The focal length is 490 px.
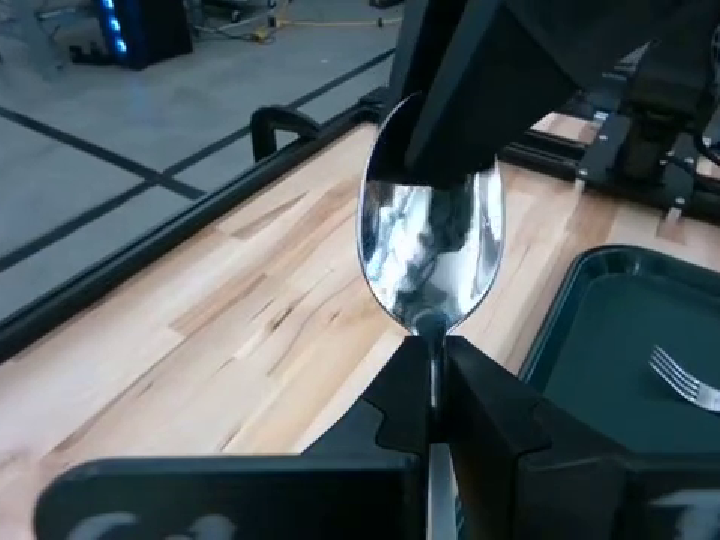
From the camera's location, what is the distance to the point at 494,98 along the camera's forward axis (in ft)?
0.328

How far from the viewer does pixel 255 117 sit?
0.636m

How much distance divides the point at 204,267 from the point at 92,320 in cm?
10.2

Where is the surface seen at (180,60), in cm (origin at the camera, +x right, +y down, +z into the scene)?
(-121.0, -141.8, 337.0)

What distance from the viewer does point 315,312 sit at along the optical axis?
422 mm

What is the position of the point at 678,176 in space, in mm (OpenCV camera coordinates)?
(367, -108, 535)

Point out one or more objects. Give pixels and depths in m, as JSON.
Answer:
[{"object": "spoon", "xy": [431, 255], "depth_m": 0.109}]

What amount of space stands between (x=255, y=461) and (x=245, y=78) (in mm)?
3443

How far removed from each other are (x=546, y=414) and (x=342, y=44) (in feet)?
13.142

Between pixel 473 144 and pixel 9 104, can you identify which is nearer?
pixel 473 144

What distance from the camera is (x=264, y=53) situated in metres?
3.508

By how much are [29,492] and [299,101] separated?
283.5 centimetres

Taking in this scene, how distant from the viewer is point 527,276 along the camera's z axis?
452mm

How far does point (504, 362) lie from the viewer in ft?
1.239

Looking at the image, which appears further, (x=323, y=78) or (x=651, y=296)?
(x=323, y=78)

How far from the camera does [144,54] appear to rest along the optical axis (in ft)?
10.586

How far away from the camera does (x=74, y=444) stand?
0.332 meters

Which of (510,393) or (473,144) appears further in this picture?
(473,144)
